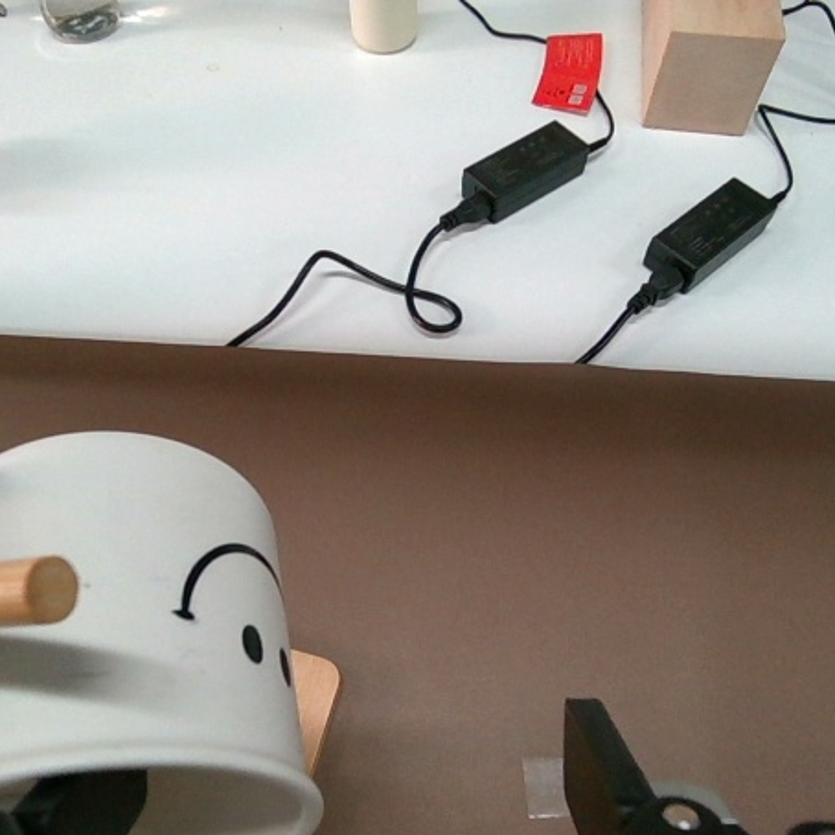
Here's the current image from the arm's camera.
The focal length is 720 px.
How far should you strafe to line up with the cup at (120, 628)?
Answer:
Left: 4.4 centimetres.
